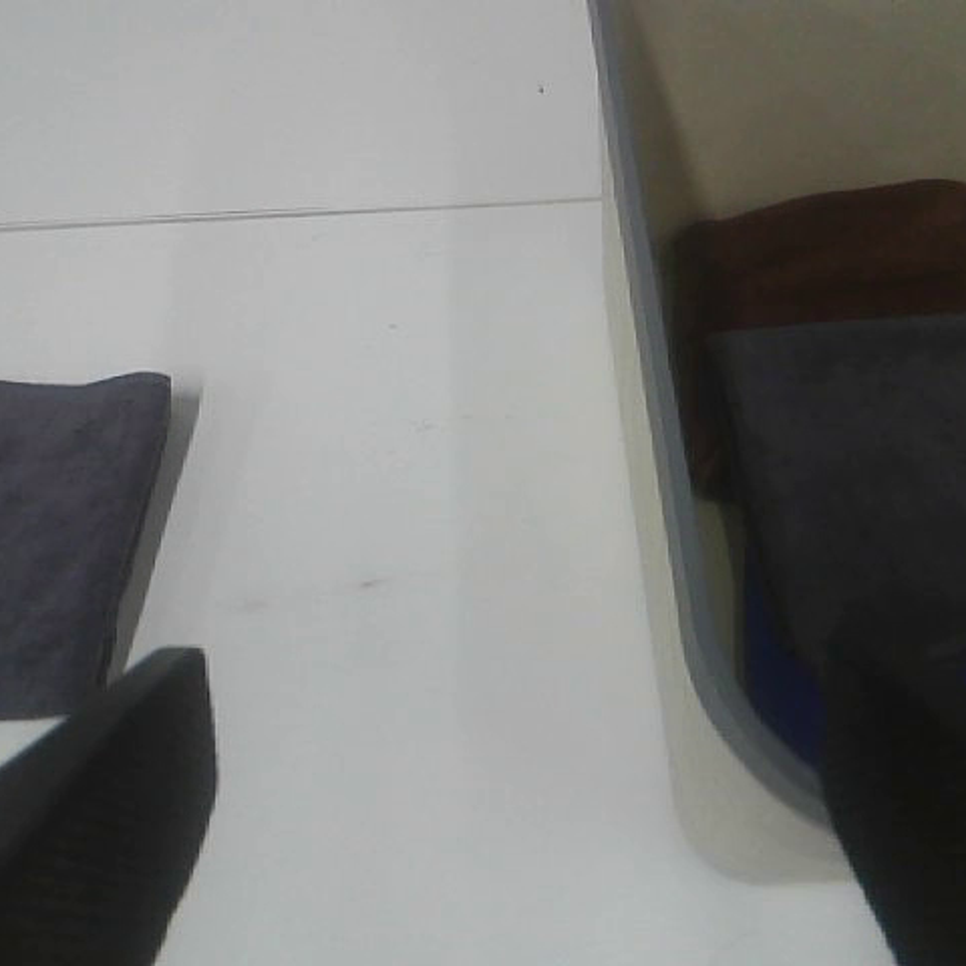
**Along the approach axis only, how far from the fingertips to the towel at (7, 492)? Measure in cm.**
34.3

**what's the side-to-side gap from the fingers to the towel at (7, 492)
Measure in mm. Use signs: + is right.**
-228

